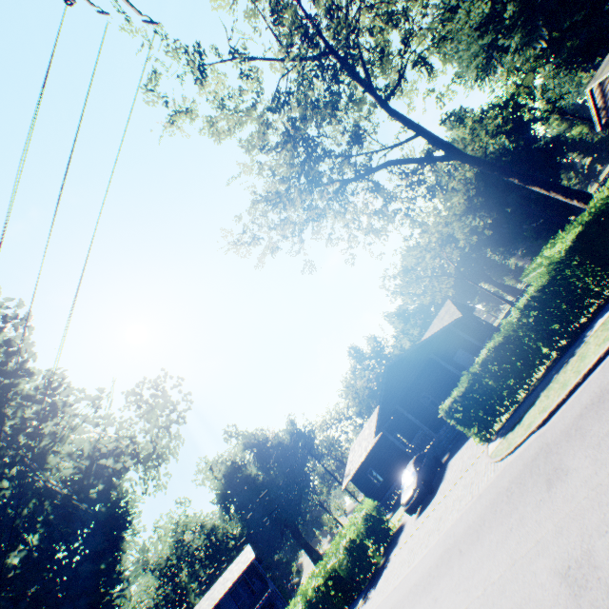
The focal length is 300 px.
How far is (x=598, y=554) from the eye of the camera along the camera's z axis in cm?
432

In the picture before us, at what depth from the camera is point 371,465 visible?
1209 inches

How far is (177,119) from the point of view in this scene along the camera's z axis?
14.3 metres

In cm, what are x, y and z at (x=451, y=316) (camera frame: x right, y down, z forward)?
(1294, 105, 2680)

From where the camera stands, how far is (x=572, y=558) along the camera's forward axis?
4.71 metres

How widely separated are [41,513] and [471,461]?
16.5 m

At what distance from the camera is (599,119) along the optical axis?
28.0 meters

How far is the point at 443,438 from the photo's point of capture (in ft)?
71.7

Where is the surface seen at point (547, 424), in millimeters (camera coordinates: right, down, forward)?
(7092, 3511, 8883)

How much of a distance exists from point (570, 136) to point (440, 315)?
86715 mm

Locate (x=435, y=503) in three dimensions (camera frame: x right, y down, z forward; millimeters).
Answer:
(6368, 9703, 14820)

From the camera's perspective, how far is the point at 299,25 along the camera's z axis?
14695 mm

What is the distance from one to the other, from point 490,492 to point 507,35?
52.6 m

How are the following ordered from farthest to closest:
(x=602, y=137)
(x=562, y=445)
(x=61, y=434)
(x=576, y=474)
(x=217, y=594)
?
(x=602, y=137), (x=217, y=594), (x=61, y=434), (x=562, y=445), (x=576, y=474)

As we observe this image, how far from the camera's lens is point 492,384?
13672 millimetres

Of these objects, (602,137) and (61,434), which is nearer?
(61,434)

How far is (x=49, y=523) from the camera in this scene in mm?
11102

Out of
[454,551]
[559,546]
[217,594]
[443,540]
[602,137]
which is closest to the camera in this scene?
[559,546]

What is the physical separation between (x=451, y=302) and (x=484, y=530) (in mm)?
26108

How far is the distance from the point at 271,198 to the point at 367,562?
21.5m

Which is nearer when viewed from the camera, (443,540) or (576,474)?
(576,474)

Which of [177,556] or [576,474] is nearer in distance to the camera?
[576,474]

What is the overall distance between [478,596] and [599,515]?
3331mm
